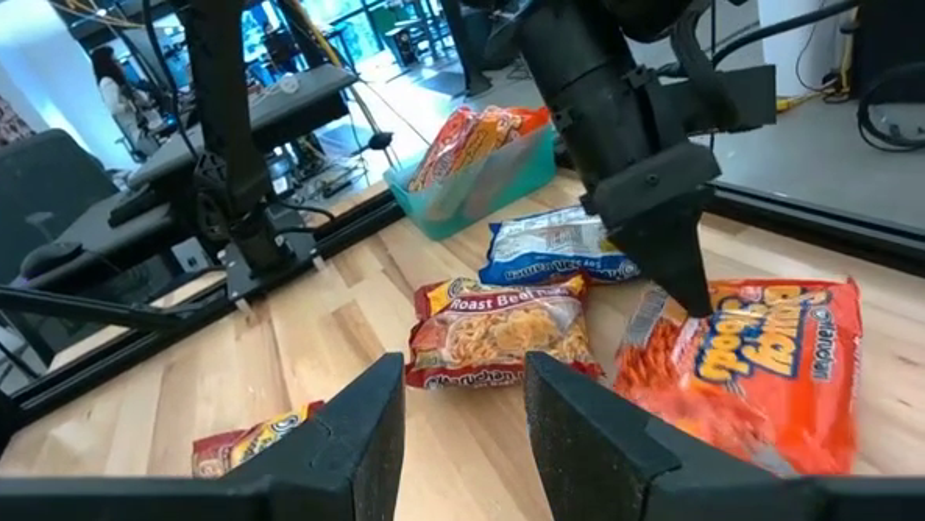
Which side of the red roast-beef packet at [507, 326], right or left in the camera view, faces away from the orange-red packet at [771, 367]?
left
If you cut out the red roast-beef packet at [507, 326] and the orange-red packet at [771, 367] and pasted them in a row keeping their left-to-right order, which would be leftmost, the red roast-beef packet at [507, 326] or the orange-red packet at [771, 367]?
the red roast-beef packet
